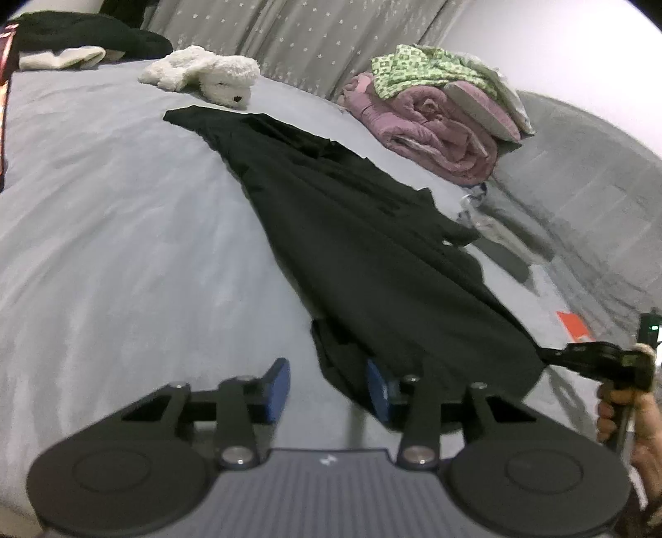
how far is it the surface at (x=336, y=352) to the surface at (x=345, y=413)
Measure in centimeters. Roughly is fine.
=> Close to 4 cm.
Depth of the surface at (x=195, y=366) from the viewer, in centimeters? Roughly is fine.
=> About 14 cm from the camera.
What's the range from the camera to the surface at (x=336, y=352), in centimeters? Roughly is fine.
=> It's about 18 cm away.
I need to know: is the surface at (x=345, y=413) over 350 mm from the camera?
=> No.
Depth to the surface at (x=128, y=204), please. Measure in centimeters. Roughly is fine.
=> Close to 20 cm.
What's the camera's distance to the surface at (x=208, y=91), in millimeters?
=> Maybe 505 mm.
